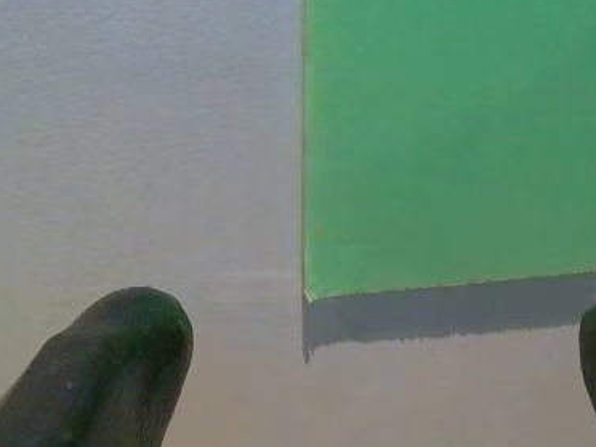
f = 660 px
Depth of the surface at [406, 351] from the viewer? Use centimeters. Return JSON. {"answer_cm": 40.5}
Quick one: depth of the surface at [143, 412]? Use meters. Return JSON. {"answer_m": 0.084}
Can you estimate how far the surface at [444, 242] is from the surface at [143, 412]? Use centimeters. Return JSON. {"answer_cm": 28.6}
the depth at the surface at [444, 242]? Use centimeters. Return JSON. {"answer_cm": 35.2}
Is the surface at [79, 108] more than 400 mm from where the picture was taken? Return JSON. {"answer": false}
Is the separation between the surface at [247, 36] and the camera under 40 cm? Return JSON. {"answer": true}
